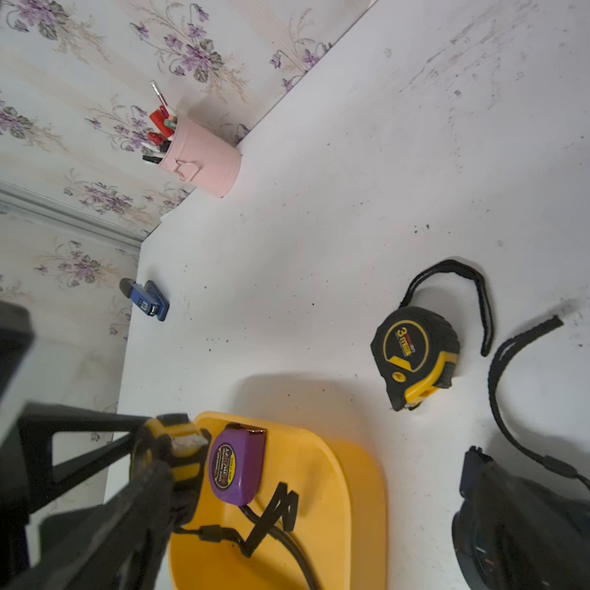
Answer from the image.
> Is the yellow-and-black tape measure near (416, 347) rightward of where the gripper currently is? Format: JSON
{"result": true}
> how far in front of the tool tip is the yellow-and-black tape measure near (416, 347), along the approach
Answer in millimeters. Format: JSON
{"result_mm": 140}
